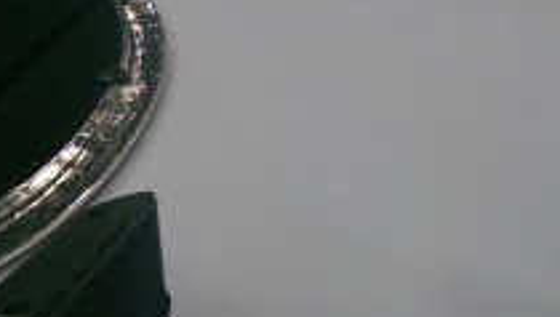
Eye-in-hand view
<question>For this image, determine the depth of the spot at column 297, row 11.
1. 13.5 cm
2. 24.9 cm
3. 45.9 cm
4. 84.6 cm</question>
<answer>2</answer>
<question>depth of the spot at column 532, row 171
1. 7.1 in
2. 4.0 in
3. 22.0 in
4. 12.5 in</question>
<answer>1</answer>
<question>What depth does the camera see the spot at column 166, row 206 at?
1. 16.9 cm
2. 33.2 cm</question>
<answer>1</answer>
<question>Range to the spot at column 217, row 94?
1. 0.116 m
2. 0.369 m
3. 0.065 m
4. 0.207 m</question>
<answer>4</answer>
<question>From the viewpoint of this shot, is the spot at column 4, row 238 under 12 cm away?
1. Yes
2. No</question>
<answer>2</answer>
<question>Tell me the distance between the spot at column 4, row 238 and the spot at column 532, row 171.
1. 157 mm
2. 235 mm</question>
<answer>1</answer>
